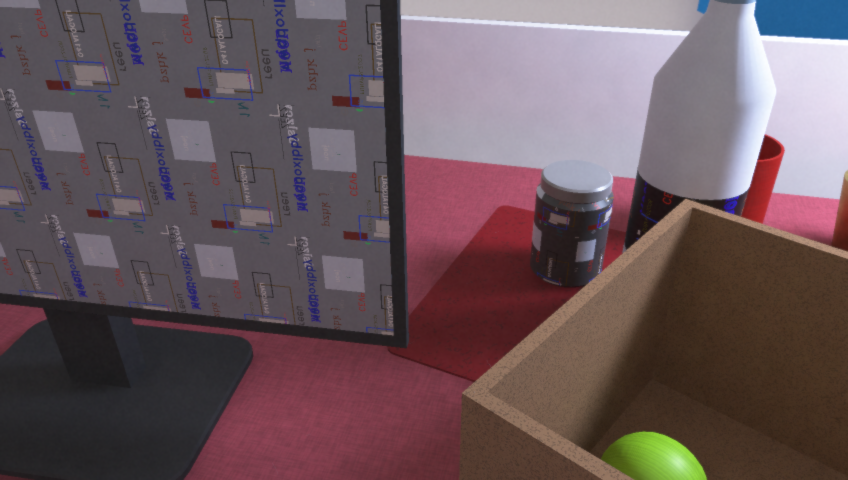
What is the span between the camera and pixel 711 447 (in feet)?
1.67

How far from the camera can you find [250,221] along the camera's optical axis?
43.5 centimetres

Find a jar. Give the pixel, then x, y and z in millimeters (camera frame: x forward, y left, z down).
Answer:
(571,222), at (640, -140, -17)

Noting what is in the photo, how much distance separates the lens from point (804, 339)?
46.6 centimetres

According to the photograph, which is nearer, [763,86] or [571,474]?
[571,474]

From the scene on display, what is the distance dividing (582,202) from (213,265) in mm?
342

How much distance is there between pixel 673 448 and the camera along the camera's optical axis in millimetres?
423

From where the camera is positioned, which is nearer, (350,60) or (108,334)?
(350,60)

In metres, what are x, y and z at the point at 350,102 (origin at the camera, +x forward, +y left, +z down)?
(0.379, 0.041, -0.077)

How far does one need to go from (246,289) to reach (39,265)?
0.16 m

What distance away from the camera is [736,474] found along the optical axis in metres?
0.49

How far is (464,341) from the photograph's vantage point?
618 mm

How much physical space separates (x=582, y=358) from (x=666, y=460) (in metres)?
0.08

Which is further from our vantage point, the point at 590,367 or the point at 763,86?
the point at 763,86

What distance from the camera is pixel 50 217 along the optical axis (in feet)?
1.52

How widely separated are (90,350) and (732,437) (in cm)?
51.1

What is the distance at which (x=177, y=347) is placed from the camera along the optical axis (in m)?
0.60

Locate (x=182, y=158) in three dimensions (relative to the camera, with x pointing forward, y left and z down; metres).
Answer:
(0.419, 0.150, -0.051)
